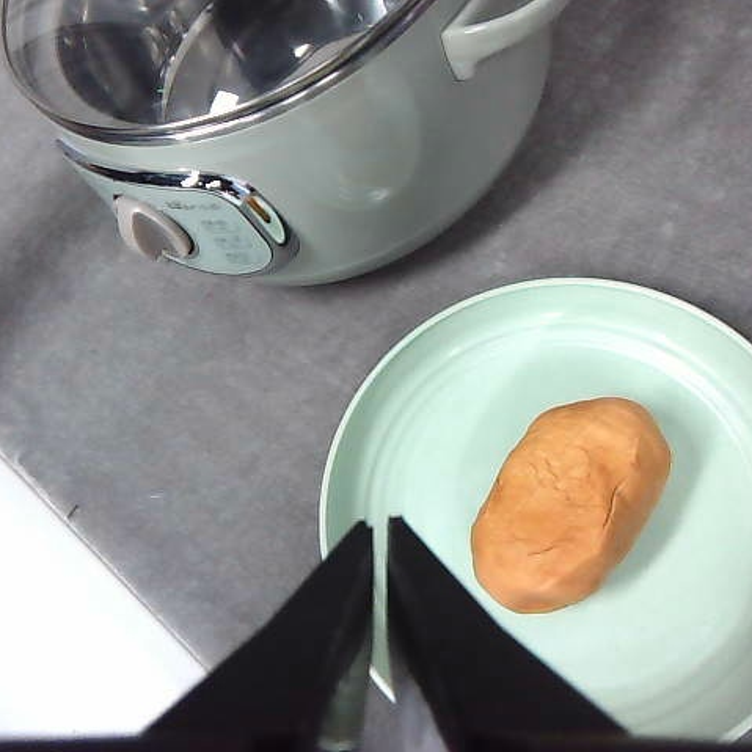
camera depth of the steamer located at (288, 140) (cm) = 28
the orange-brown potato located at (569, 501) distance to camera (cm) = 25
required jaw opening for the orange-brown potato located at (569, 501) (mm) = 53
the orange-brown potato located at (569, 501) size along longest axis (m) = 0.09
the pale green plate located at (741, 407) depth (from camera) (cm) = 29
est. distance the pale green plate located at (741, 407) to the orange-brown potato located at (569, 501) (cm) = 10
